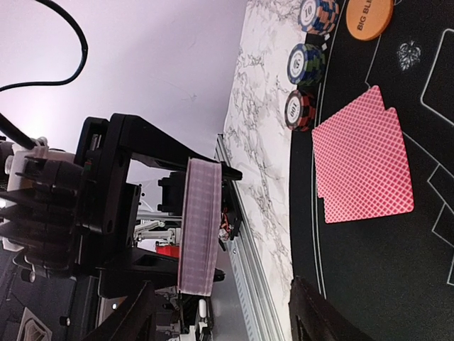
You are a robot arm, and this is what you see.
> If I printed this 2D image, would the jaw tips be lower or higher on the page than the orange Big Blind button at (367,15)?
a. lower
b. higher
a
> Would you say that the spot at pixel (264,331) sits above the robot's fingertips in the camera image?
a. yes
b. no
b
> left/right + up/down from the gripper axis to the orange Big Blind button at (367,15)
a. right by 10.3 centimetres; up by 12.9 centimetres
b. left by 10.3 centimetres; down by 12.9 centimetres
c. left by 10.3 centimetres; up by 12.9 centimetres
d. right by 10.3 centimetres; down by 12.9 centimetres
a
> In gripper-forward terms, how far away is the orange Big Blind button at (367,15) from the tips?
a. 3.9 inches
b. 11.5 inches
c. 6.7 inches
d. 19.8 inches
a
